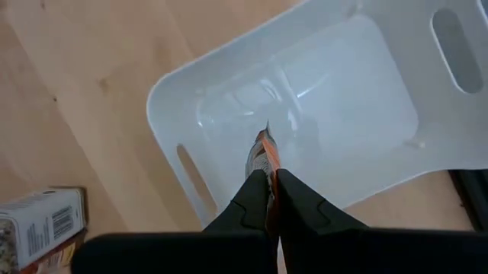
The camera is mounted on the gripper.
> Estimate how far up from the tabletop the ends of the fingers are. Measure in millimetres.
117 millimeters
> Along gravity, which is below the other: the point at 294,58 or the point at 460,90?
the point at 294,58
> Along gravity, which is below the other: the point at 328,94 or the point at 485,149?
the point at 328,94
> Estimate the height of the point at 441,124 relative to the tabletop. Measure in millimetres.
36 millimeters
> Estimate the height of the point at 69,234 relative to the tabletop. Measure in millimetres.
21 millimeters
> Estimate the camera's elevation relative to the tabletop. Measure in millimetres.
223 millimeters
